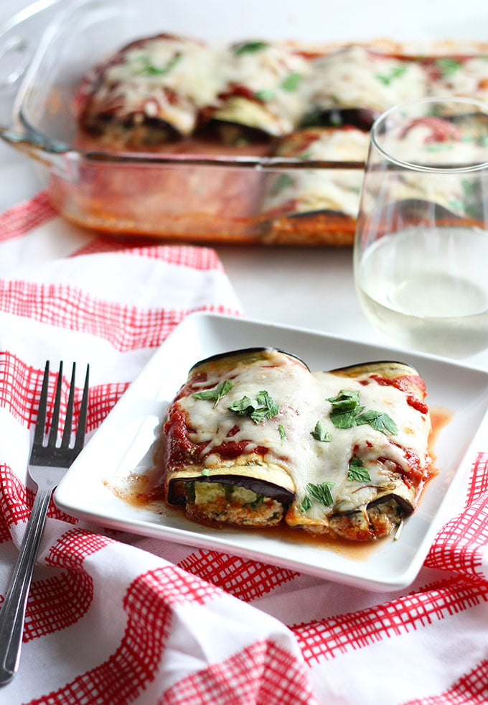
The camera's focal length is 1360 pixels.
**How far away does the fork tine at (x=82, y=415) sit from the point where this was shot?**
66.6 cm.

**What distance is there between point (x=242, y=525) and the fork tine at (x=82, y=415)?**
12.3 cm.

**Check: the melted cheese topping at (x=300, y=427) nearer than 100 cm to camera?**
Yes.

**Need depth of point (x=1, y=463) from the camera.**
63.2 cm.

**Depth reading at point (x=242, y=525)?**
58.1 cm.

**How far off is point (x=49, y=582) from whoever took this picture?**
59.9 cm.

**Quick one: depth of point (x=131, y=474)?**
61.6 cm.

